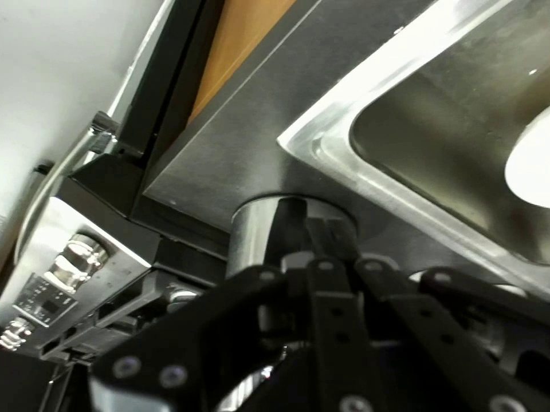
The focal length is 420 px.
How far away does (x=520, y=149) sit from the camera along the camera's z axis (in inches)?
17.86

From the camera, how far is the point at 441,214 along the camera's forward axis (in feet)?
1.527

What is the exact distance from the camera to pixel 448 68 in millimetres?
418

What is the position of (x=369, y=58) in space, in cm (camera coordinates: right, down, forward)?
(6.6, -10.4, 30.0)

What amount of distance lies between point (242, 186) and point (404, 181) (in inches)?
6.73

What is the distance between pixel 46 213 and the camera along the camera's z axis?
484 mm

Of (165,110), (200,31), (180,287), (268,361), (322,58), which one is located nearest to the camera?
(268,361)

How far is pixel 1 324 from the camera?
0.961 m

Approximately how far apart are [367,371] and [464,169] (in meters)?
0.469

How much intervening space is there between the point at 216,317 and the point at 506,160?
1.631ft

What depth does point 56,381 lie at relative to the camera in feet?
5.251

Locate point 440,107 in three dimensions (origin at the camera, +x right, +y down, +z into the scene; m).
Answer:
(0.175, -0.105, 0.456)

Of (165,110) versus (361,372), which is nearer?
(361,372)

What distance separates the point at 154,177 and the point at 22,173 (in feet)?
6.842

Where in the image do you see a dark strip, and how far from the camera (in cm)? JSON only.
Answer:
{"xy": [287, 229], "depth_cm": 38.9}

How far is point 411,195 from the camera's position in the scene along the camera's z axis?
44.4 cm

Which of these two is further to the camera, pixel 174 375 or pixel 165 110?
pixel 165 110

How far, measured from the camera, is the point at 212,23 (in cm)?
74.5
